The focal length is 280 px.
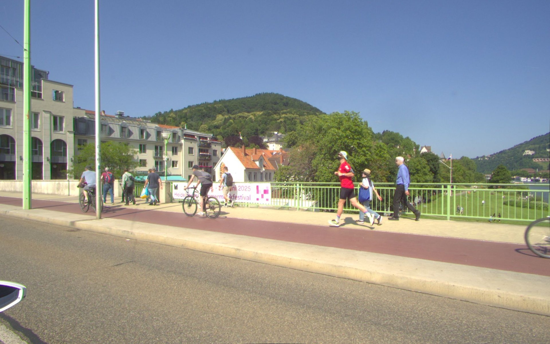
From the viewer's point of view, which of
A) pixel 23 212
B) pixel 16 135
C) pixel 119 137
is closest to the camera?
pixel 23 212

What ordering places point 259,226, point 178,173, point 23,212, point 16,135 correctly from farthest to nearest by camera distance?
point 178,173, point 16,135, point 23,212, point 259,226

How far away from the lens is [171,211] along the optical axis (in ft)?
35.0

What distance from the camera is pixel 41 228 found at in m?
8.76

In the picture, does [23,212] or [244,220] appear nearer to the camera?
[244,220]

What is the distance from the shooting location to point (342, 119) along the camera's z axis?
3247 centimetres

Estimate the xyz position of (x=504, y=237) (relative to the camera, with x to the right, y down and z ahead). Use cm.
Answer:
(497, 126, 610)

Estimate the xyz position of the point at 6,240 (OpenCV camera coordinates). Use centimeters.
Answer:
(-683, 153, 713)

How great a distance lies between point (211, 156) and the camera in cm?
6273

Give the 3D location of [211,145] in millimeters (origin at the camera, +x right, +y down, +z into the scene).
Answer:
(-14196, -6885, 62614)

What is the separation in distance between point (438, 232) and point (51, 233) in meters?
10.3

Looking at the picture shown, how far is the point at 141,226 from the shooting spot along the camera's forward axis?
7817 millimetres

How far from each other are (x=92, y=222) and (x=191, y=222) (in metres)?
3.12

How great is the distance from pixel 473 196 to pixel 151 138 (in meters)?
53.4

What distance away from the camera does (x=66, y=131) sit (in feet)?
136

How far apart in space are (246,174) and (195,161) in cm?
1333

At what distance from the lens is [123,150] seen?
39.9 meters

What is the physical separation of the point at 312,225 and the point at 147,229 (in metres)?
4.44

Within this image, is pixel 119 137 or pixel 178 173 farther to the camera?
pixel 178 173

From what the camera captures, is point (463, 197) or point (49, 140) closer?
point (463, 197)

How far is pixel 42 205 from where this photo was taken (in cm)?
1357

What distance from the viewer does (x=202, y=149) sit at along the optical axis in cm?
6635

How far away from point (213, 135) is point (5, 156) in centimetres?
3641
